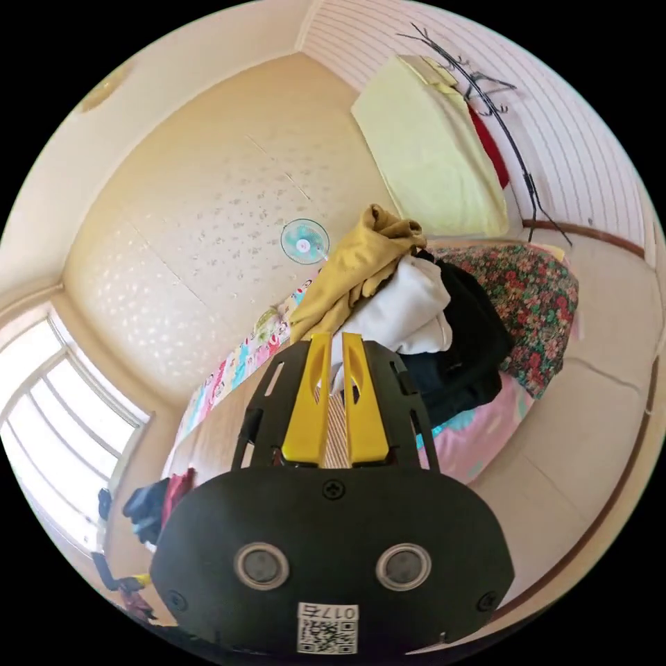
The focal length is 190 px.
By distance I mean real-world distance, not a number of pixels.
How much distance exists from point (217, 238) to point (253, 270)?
485 millimetres

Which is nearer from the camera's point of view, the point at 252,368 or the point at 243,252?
the point at 252,368

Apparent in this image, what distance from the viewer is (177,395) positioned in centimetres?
195.5

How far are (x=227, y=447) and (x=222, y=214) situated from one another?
6.196ft

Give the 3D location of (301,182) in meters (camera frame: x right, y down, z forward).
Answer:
(-0.249, -1.255, 1.230)

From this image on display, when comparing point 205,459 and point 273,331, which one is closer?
point 205,459

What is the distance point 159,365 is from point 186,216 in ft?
5.58

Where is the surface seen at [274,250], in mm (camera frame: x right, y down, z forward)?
(-551, -858, 1675)

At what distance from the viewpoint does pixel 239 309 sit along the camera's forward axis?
1806 mm

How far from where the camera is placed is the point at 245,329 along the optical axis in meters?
1.90

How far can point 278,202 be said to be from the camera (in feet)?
4.49

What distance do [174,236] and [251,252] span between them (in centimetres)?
85.3

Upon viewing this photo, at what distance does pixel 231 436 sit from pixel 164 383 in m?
2.04

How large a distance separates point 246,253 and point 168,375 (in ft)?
5.67

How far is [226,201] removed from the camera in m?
1.36

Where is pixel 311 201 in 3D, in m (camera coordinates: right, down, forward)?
(-0.174, -1.149, 1.364)

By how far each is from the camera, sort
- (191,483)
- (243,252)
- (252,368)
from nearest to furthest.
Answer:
(191,483), (252,368), (243,252)

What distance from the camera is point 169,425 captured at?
179.9cm

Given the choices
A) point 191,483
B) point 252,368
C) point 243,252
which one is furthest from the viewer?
point 243,252

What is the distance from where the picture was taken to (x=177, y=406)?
6.541ft

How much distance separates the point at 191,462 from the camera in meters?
0.79

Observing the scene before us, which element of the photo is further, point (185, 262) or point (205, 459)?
point (185, 262)

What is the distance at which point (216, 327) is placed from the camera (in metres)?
1.82
